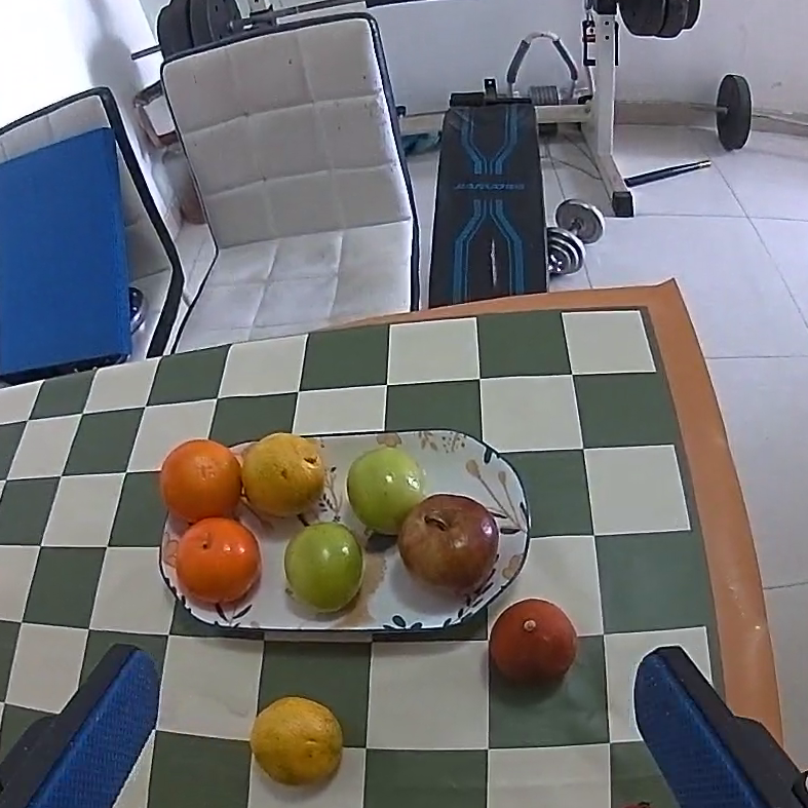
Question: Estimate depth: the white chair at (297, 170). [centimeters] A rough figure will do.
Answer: 104 cm

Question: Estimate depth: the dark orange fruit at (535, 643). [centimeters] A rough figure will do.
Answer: 35 cm

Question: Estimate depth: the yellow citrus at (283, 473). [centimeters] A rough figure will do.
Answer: 43 cm

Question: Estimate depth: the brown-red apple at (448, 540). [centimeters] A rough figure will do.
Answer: 38 cm

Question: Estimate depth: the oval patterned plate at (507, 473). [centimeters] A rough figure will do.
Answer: 44 cm

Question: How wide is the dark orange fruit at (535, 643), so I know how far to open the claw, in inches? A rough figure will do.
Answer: 2 in

